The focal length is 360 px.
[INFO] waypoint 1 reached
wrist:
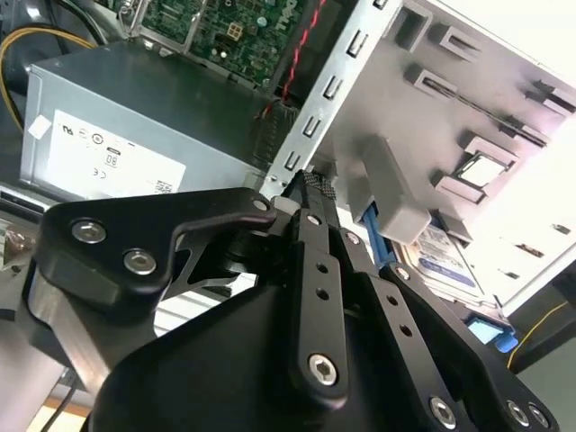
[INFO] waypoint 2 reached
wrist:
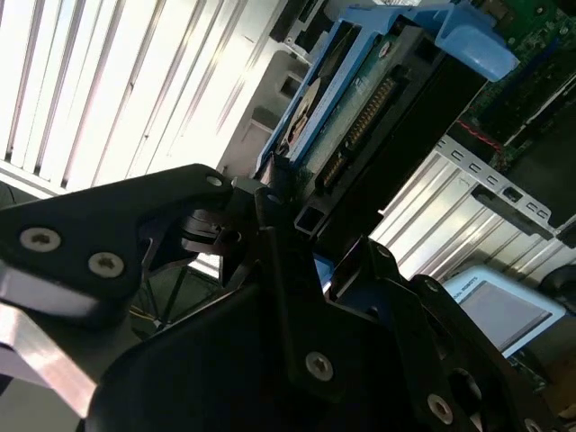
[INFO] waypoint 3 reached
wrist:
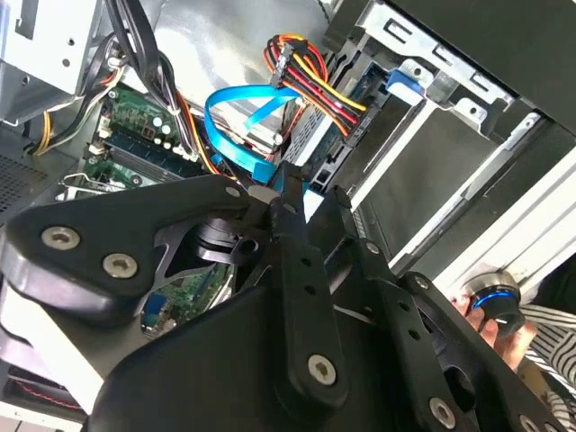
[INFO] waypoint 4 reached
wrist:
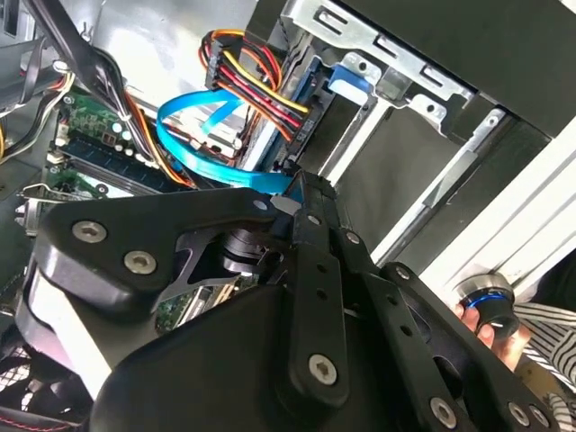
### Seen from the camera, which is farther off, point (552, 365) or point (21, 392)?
point (552, 365)

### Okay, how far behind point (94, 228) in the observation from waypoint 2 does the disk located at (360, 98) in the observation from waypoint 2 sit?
49 millimeters

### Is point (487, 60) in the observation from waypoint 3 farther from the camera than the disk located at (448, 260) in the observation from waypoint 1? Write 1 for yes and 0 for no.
0

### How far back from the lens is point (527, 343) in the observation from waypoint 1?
1725 millimeters

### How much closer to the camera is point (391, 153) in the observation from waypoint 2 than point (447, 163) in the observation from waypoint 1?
254 millimeters

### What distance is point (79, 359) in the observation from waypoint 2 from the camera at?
60 millimeters

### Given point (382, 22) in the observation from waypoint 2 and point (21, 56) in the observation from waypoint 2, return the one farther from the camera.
point (21, 56) in the observation from waypoint 2

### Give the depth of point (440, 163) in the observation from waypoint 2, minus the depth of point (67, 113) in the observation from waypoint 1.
300 millimeters

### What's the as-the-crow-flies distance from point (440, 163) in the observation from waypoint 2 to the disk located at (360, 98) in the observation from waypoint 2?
425 millimeters

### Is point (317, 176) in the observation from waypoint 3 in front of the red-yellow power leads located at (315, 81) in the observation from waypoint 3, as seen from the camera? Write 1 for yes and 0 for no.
0

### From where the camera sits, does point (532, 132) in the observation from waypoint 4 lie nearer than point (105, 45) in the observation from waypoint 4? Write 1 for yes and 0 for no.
1

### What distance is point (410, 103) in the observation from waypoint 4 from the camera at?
154 millimeters

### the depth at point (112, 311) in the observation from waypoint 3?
64 millimeters

